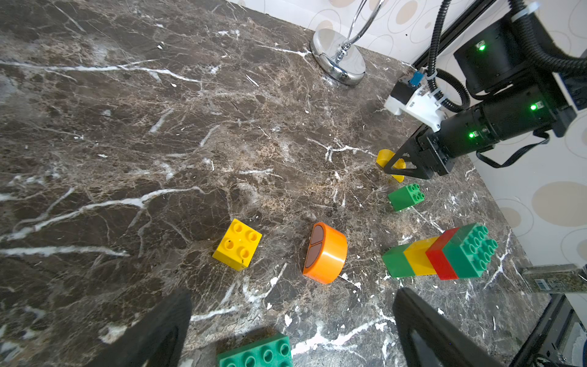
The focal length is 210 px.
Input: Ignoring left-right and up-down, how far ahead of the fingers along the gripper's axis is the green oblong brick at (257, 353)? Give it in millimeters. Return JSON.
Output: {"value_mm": 35}
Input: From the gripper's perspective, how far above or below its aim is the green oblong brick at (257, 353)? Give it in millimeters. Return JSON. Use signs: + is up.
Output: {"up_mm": -116}
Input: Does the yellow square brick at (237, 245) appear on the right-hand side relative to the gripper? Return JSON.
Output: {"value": false}
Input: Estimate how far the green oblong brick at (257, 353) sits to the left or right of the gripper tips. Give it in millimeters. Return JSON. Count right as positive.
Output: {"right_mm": -29}
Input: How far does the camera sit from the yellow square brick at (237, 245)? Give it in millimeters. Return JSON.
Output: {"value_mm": 187}
